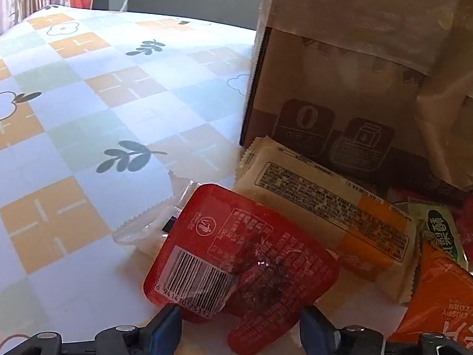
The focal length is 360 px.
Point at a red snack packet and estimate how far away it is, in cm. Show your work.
Pixel: (234, 256)
Edge pixels: (170, 230), (299, 309)
Size in pixels = √((299 − 170)² + (309 − 230)²) = 151 px
Real size ≈ 6.7 cm
Depth = focal length × real size ÷ size in pixels = 360 × 6.7 ÷ 151 = 16.0 cm
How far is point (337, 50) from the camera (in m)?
0.181
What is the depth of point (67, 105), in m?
0.255
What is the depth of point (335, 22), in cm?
16.8
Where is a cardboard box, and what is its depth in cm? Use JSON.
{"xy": [444, 39], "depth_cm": 15.9}
